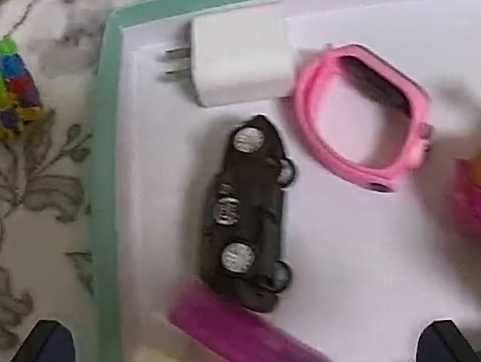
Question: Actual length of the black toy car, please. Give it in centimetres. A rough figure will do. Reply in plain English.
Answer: Around 7 cm long.

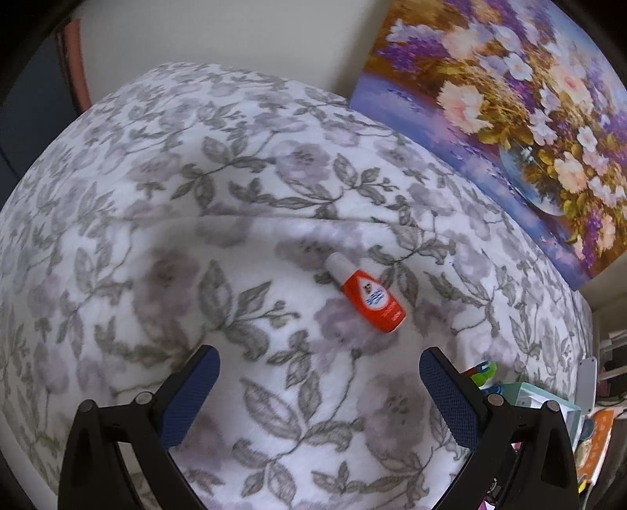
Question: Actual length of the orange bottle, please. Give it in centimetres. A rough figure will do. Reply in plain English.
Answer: Around 7 cm long.

